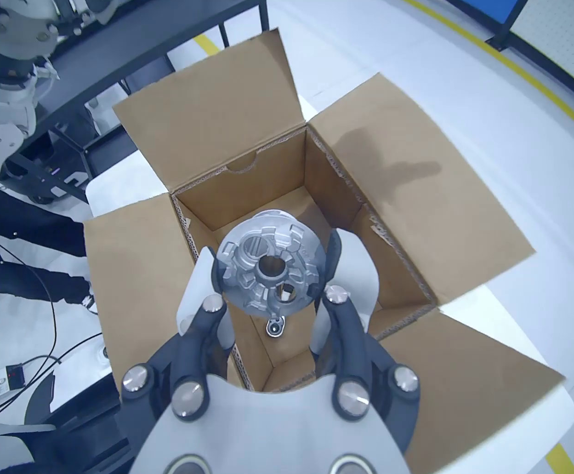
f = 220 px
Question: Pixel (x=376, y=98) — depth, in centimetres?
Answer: about 30.2 centimetres

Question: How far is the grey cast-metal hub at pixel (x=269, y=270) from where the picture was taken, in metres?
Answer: about 0.112 metres

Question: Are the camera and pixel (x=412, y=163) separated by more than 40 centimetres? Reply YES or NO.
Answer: NO

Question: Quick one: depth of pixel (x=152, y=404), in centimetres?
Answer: about 6.1 centimetres

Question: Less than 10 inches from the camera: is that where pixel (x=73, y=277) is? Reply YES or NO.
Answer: NO

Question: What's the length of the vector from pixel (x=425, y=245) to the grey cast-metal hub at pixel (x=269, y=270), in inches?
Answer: about 8.6 inches

